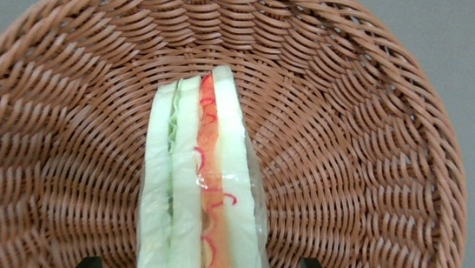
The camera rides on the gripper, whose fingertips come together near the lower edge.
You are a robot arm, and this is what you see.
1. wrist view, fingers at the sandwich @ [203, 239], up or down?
up
